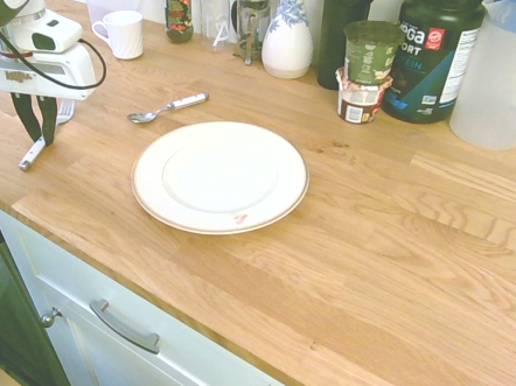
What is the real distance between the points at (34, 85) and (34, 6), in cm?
11.7
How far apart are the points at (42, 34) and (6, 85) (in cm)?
12.7
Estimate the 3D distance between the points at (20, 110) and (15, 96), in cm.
2.4
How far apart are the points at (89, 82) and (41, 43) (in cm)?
8.3
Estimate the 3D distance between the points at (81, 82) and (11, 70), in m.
0.111
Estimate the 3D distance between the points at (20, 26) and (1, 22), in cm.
7.8
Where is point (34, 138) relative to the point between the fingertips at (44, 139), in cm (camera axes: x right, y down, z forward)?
-1.2, -0.1, -1.2
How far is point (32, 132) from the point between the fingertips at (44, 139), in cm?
2.5
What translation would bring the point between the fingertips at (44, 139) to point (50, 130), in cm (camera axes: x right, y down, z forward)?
2.0, -1.3, -2.7
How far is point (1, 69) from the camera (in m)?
0.674
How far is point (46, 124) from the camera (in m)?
0.725
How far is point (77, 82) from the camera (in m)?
0.654
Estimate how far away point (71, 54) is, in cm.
63.7
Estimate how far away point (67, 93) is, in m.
0.674
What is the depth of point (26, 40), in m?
0.616
